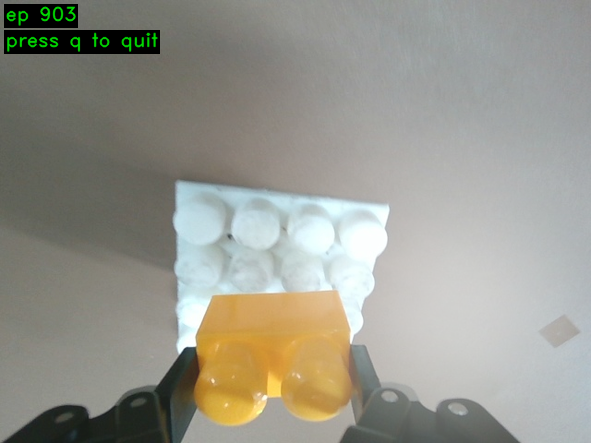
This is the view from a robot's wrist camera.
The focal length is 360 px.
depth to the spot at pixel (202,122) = 19.8cm
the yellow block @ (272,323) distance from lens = 15.4cm
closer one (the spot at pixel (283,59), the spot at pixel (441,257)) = the spot at pixel (283,59)
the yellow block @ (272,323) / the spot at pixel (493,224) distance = 17.4cm
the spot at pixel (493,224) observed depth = 24.2cm
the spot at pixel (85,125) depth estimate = 19.4cm
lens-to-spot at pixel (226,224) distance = 22.3cm
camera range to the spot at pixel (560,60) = 19.5cm
